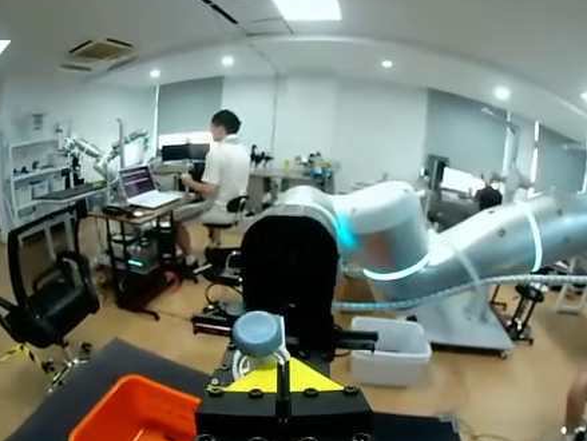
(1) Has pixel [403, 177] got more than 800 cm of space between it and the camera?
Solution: no
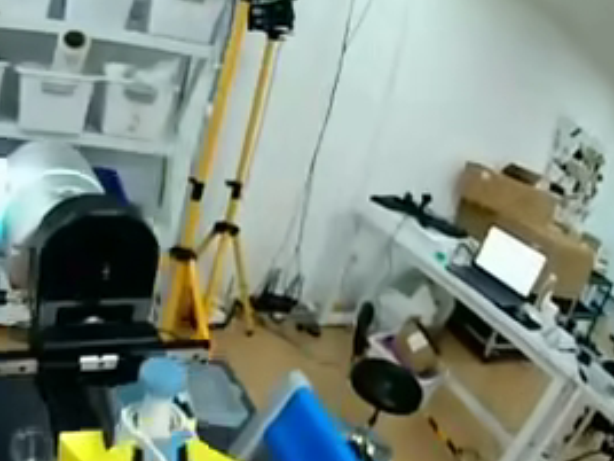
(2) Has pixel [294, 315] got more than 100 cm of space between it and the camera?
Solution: yes
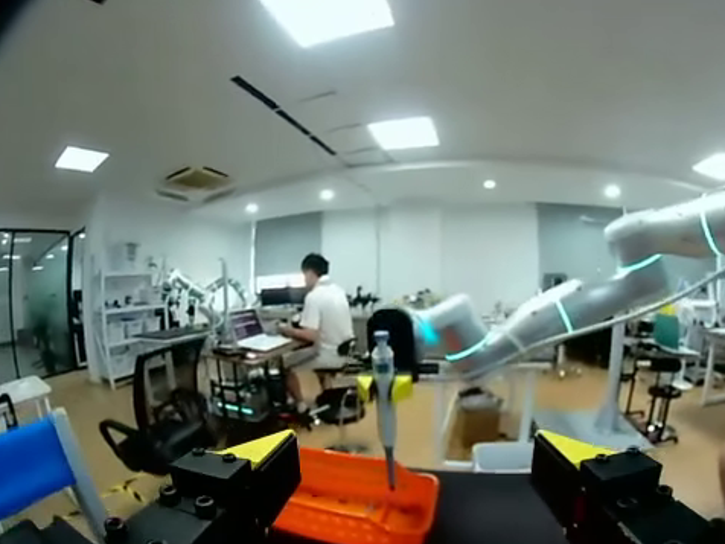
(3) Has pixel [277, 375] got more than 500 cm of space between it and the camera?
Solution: no
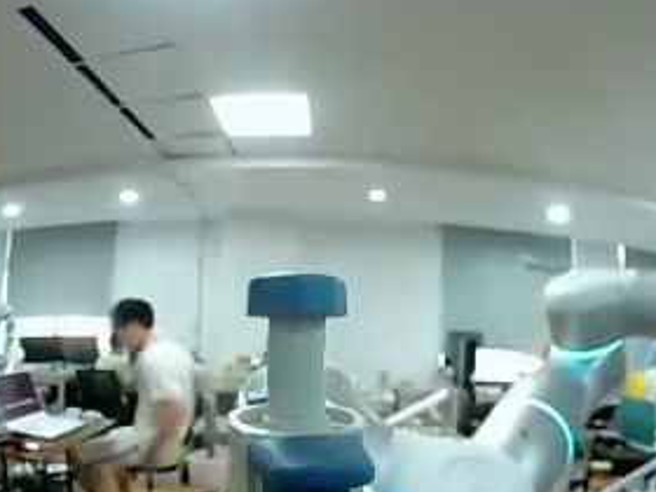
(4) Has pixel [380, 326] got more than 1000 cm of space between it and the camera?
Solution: no
